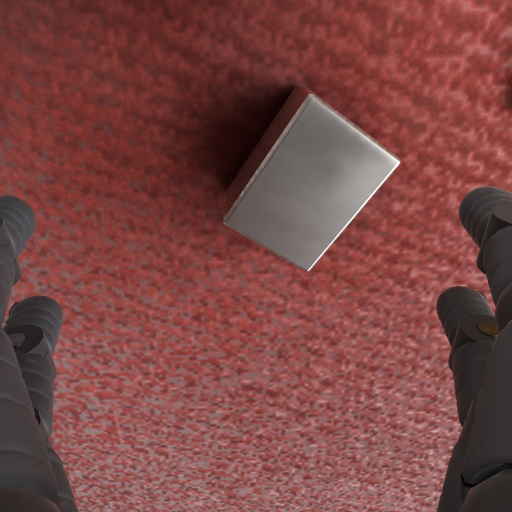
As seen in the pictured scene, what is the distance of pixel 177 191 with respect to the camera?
7.61 inches

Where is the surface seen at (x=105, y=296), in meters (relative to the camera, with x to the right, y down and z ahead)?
(-0.082, 0.022, 0.221)

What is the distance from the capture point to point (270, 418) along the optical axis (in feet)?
0.893

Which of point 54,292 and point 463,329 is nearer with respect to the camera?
point 463,329

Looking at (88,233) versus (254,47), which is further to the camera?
(88,233)

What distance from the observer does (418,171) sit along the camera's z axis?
0.631ft

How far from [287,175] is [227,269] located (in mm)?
76

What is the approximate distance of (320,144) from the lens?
150mm

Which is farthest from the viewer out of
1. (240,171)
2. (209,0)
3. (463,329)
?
(240,171)

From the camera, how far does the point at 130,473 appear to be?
29.6 cm

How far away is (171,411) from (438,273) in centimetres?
18.6

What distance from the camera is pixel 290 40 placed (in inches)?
6.46

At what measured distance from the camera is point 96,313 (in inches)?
8.90

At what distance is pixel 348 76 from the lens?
17.1 centimetres

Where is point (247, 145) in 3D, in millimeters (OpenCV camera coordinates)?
(-4, -50, 184)

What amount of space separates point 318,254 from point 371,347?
0.332 ft

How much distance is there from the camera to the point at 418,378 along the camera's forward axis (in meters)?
0.259

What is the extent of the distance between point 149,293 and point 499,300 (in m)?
0.175

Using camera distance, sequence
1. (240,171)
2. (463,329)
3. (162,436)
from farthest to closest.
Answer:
(162,436) > (240,171) > (463,329)

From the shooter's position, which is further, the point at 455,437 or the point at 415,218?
the point at 455,437

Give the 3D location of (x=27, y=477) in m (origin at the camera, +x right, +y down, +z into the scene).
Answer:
(-0.026, 0.025, 0.047)

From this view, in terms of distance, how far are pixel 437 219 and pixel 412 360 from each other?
95mm

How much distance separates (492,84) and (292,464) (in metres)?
0.268
